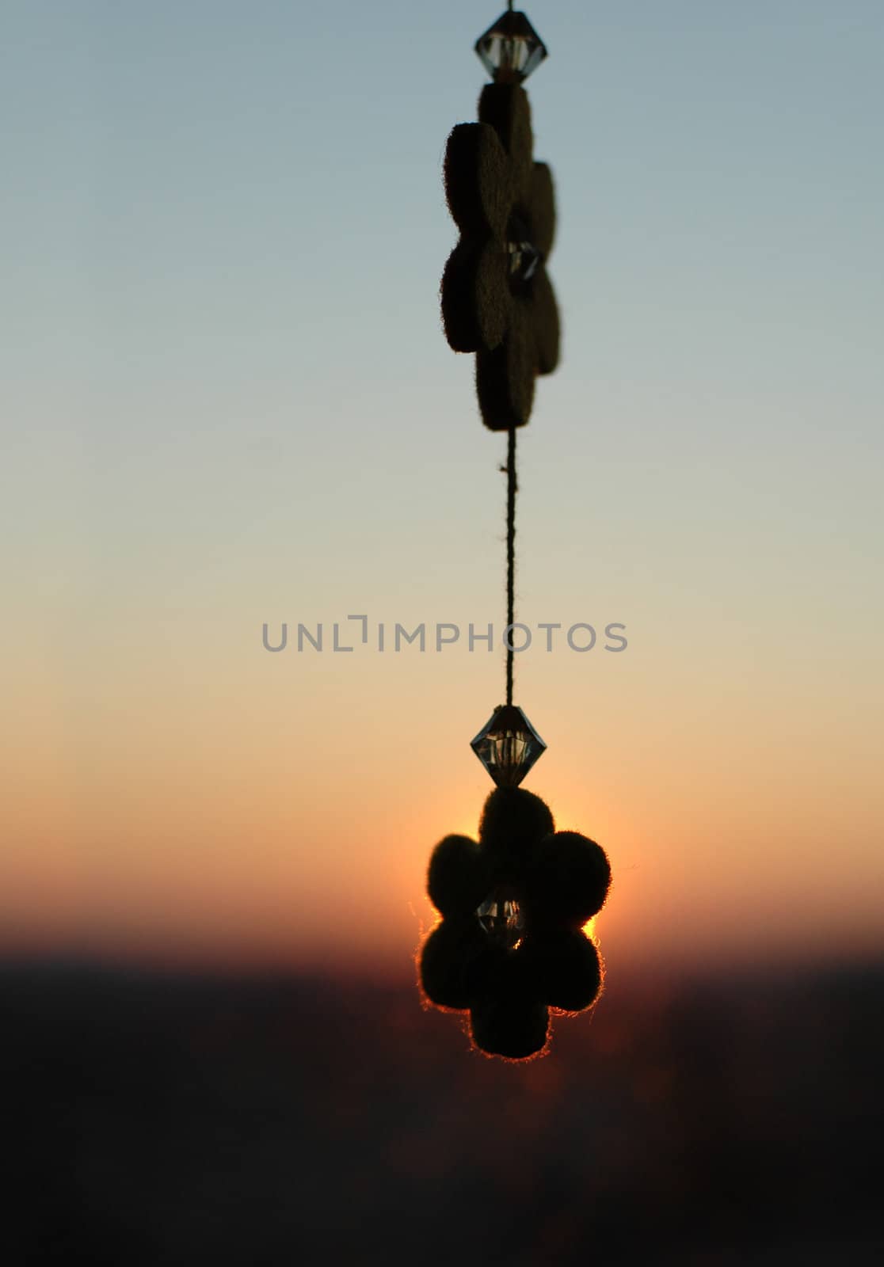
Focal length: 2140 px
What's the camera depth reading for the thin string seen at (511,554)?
0.315m
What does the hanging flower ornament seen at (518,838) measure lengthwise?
0.152m
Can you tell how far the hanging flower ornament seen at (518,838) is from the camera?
0.311m
